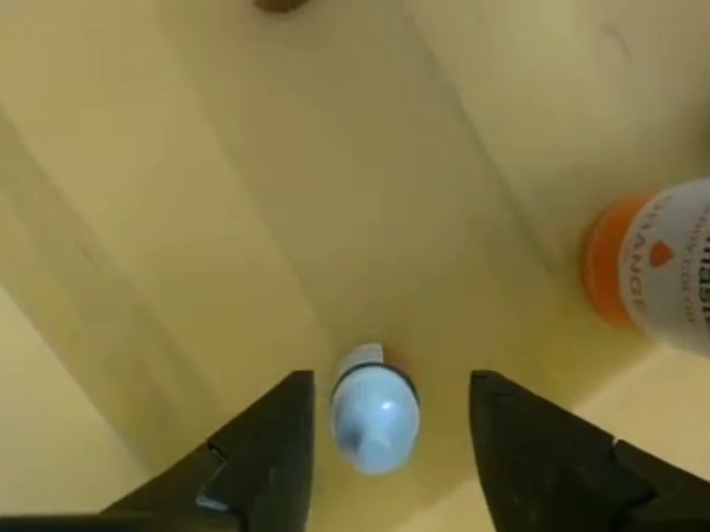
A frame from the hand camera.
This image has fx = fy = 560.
how far from the small bottle at (374, 407) are the gripper tips right now Answer: The small bottle at (374, 407) is located 1.1 centimetres from the end effector's fingertips.
